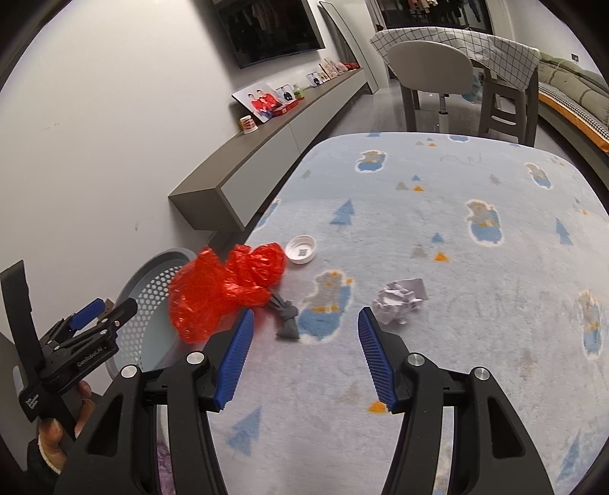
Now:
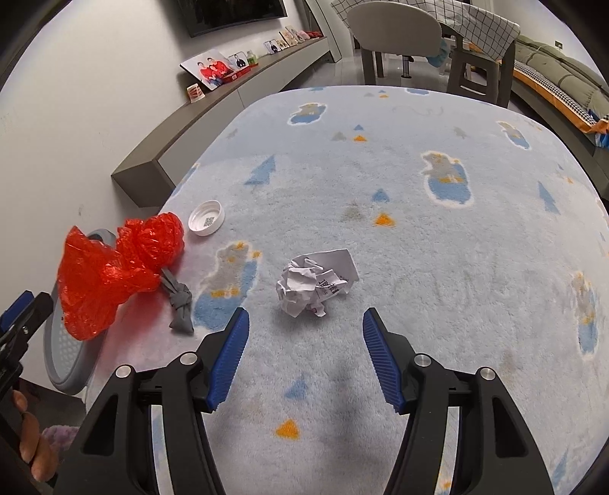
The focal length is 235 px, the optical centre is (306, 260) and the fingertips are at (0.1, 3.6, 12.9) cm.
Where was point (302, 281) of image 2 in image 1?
[393, 299]
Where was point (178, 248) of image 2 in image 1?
[282, 273]
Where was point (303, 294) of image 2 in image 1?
[394, 308]
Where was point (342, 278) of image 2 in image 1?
[417, 298]
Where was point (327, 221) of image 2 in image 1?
[401, 257]
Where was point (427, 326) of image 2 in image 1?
[471, 331]
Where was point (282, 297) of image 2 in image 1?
[377, 310]
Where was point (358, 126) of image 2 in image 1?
[415, 176]
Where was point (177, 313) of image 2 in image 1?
[285, 324]
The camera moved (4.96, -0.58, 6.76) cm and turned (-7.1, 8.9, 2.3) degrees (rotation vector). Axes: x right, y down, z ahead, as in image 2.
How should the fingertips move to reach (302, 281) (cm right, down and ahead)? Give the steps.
Match in image 1: (393, 299)
Lens distortion: too large to triangulate
Depth by eye ≈ 13.9 cm
Right of the camera = (x - centre x) · depth / focal length = (302 - 306) · 13.9 / 235 = -0.2 cm
Down from the camera = (y - centre y) · depth / focal length = (281 - 260) · 13.9 / 235 = 1.2 cm
Offset = (right, down, depth) - fingertips = (-0.2, 1.2, 13.9) - (0.1, 3.6, 12.9) = (-0.3, -2.4, 1.0) cm
Between the fingers? no
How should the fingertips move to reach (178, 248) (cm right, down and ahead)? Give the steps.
Match in image 1: (282, 273)
Lens distortion: too large to triangulate
Depth by eye ≈ 19.1 cm
Right of the camera ≈ -11.6 cm
Down from the camera ≈ -1.0 cm
Offset = (right, down, depth) - fingertips = (-11.6, -1.0, 19.1) - (0.1, 3.6, 12.9) = (-11.7, -4.6, 6.2) cm
Between the fingers? no
